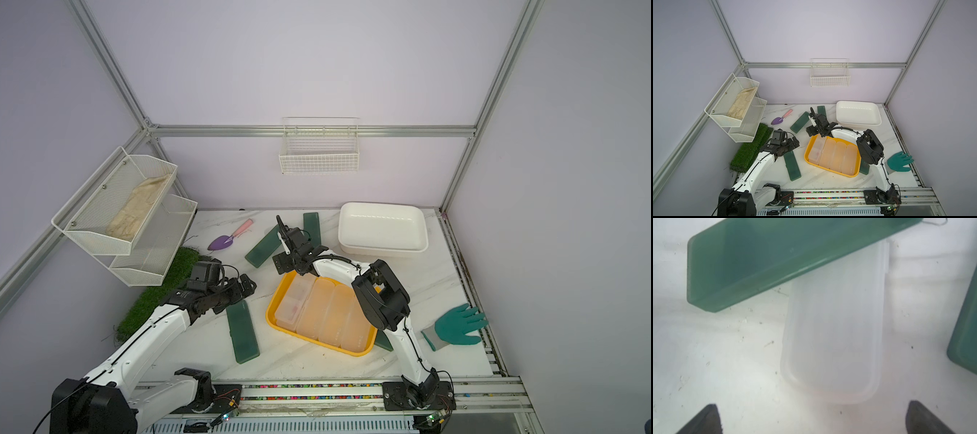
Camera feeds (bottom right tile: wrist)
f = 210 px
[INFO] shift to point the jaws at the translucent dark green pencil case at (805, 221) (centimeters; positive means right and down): [0, -7]
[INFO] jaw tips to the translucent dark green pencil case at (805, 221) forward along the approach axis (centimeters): 10
